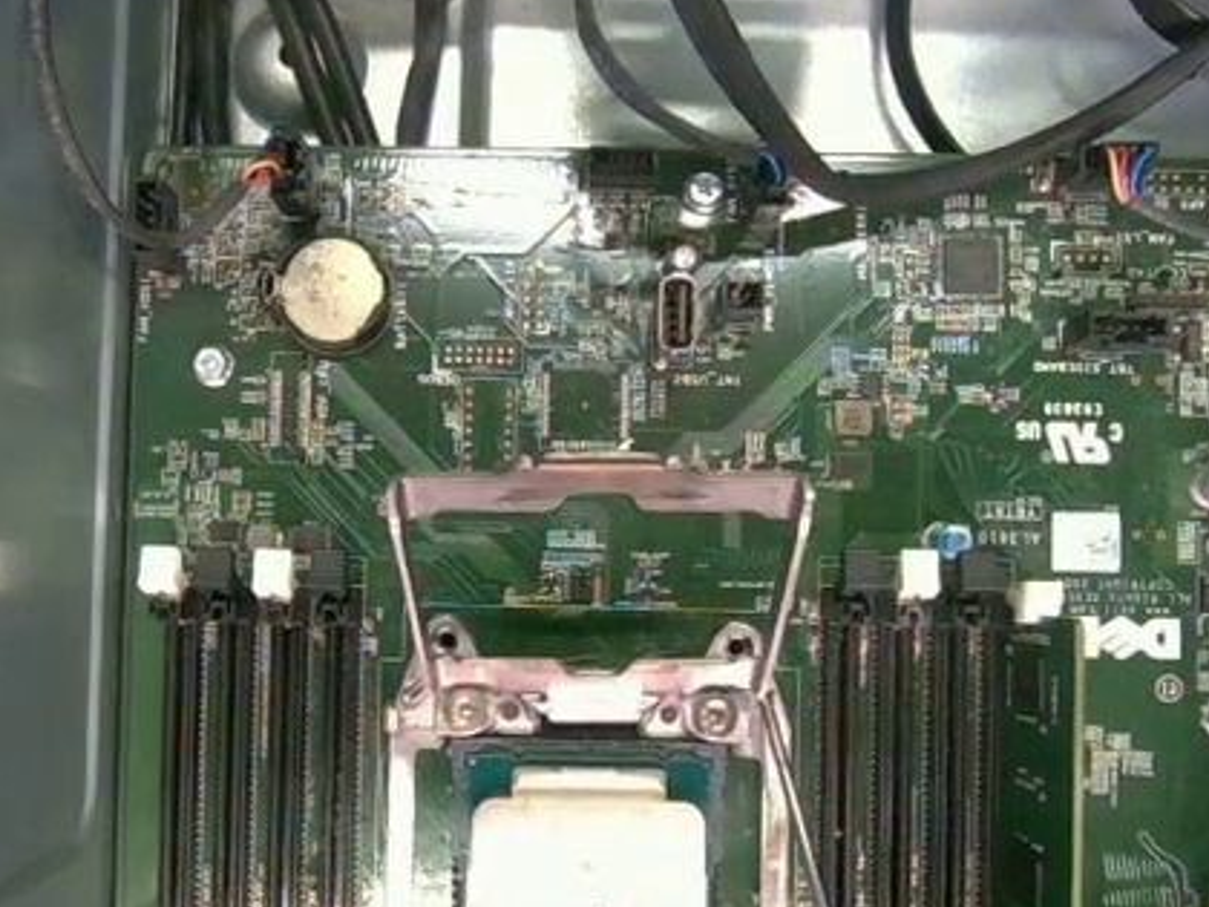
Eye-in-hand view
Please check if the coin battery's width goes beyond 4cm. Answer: no
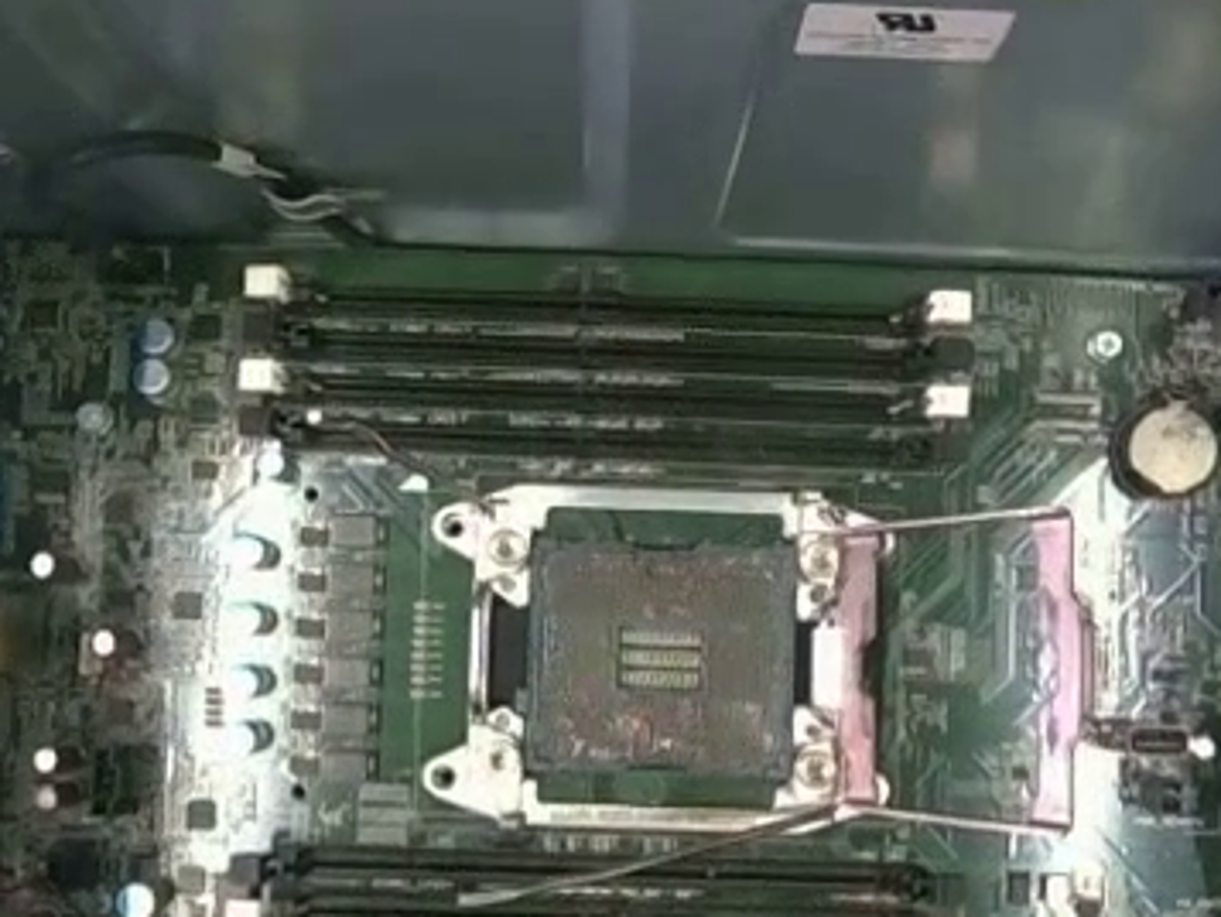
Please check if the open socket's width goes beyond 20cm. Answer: no
